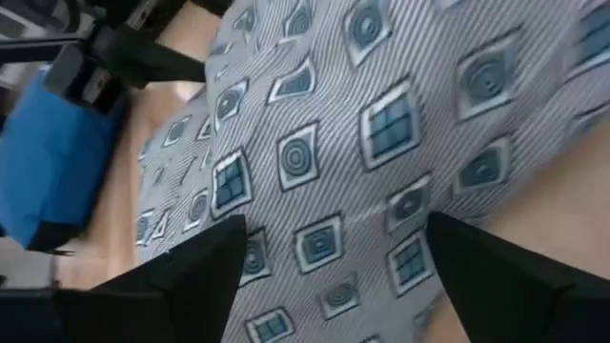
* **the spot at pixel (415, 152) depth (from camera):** 9.0 centimetres
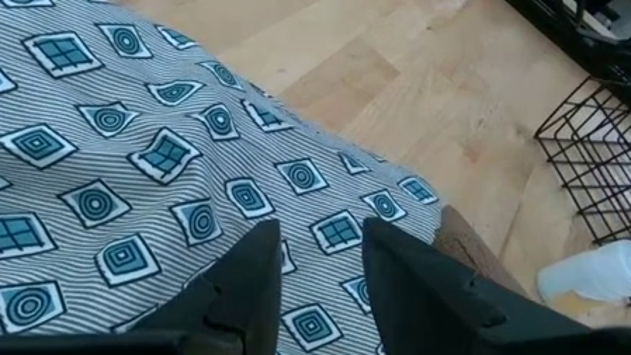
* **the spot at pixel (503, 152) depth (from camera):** 40.2 centimetres
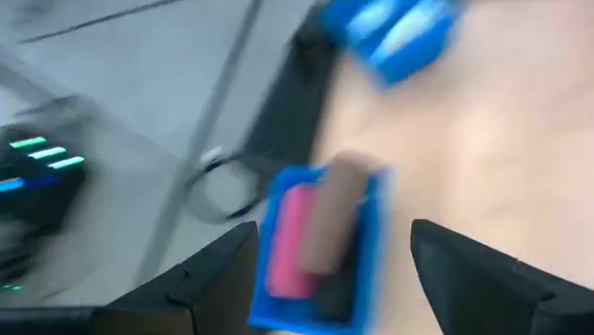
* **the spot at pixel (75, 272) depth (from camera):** 185.0 centimetres
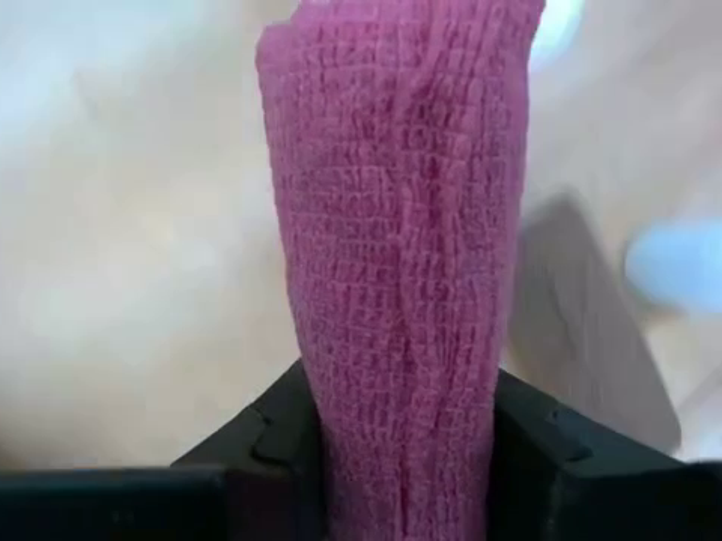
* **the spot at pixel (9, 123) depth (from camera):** 16.9 centimetres
